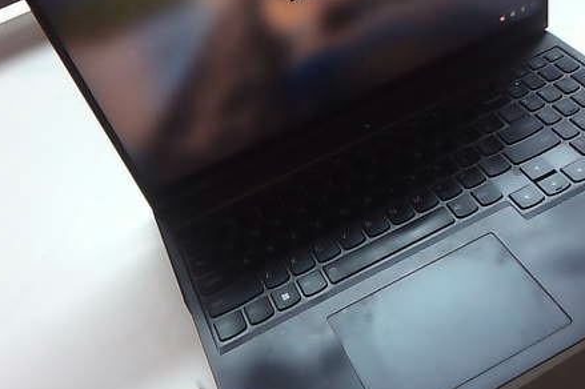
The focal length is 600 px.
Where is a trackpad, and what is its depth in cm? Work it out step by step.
Position in the image: (436, 328)
Edge pixels: (358, 371), (531, 277)
Span in pixels = √((531 − 358)² + (371 − 277)²) = 197 px
Actual span ≈ 11.7 cm
Distance = focal length × actual span ÷ span in pixels = 600 × 11.7 ÷ 197 = 35.6 cm
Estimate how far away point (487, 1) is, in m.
0.47
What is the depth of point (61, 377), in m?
0.41
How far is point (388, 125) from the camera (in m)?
0.47
